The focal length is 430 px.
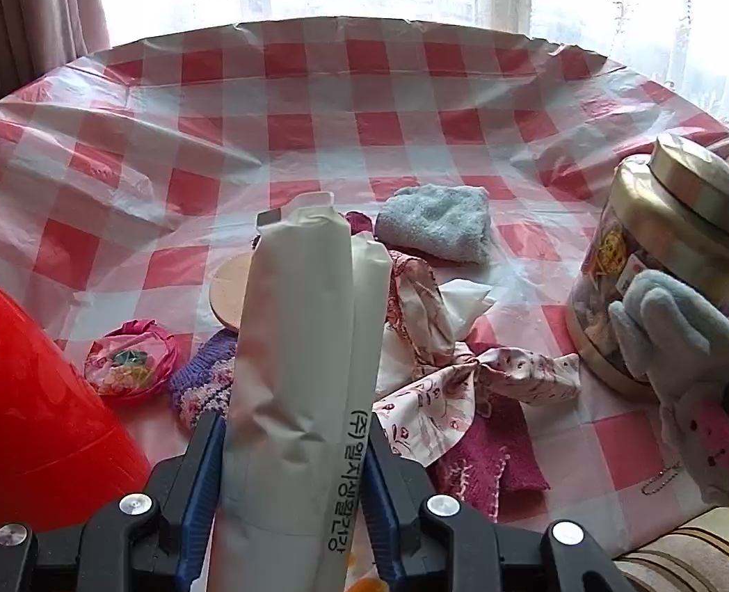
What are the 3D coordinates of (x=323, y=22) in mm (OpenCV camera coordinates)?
(-39, -376, 503)

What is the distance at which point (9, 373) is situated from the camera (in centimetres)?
10.8

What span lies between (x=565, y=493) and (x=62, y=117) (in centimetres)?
54.1

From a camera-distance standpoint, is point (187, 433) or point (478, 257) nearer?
point (187, 433)

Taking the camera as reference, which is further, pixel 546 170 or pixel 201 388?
pixel 546 170

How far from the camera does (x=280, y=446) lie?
0.294 feet

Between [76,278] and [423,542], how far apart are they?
0.370m

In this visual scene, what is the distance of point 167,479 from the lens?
8.1 centimetres

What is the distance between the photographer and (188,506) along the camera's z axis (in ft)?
0.242

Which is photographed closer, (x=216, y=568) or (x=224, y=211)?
(x=216, y=568)

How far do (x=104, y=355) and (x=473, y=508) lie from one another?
0.897 feet

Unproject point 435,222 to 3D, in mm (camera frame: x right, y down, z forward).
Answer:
(65, -65, 381)

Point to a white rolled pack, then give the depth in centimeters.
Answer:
(300, 386), 9.4 centimeters

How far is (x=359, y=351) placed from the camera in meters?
0.106

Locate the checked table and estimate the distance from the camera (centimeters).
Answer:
(362,108), 52.4 centimeters

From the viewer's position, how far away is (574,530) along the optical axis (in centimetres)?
7.0

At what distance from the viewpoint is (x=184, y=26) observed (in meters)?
0.516

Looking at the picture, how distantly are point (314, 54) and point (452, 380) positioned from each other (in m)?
0.483

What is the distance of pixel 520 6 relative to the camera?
56.4cm
